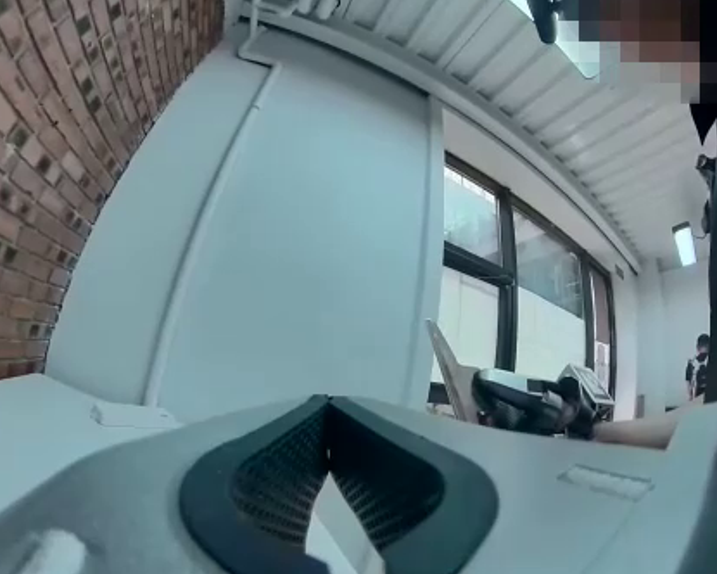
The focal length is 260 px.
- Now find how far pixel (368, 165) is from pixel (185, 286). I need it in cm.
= 92.7
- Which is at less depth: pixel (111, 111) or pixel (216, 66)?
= pixel (111, 111)
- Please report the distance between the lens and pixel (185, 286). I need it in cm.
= 71.9
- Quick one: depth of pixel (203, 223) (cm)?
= 76.8
